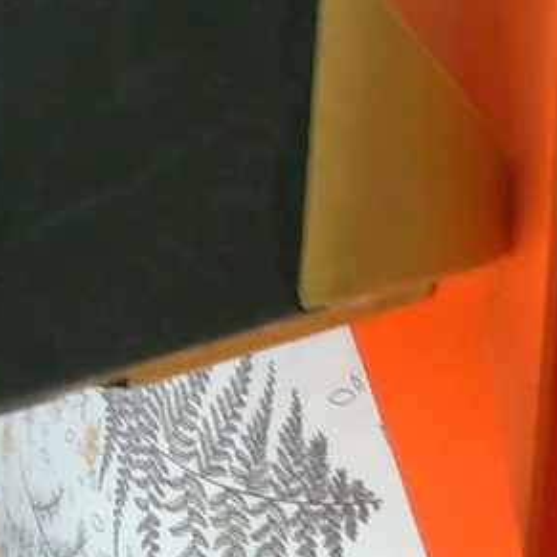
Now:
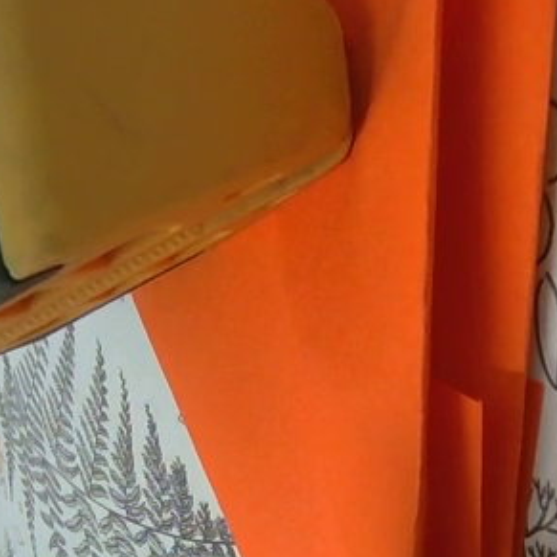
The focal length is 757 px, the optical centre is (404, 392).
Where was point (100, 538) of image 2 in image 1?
[207, 514]
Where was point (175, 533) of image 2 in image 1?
[301, 499]
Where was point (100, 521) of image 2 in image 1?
[211, 498]
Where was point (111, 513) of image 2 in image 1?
[228, 490]
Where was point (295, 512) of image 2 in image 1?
[448, 462]
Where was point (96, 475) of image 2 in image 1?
[217, 456]
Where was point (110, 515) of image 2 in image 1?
[225, 492]
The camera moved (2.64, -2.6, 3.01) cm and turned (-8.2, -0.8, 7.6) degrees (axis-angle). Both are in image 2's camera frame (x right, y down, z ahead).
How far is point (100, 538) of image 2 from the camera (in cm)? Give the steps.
Same point in image 1: (207, 514)
Lens distortion: small
Without the rotation = (207, 514) rotated by (8.2, 0.8, -7.6) degrees = (231, 428)
Parallax in x = 231 - 100 = 131 px
Pixels from centre = 231 - 404 = -173 px
Depth = (focal length · move right - pixels from centre · move ahead) / parallax = (757 · 2.64 - (-173) · 3.01) / 131 = (1998.48 - (-520.73)) / 131 = 2519.21 / 131 = 19.2 cm
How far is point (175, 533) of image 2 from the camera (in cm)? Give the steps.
Same point in image 1: (301, 499)
Lens distortion: small
Without the rotation = (301, 499) rotated by (8.2, 0.8, -7.6) degrees = (321, 402)
Parallax in x = 321 - 175 = 146 px
Pixels from centre = 321 - 404 = -83 px
Depth = (focal length · move right - pixels from centre · move ahead) / parallax = (757 · 2.64 - (-83) · 3.01) / 146 = (1998.48 - (-249.83)) / 146 = 2248.31 / 146 = 15.4 cm
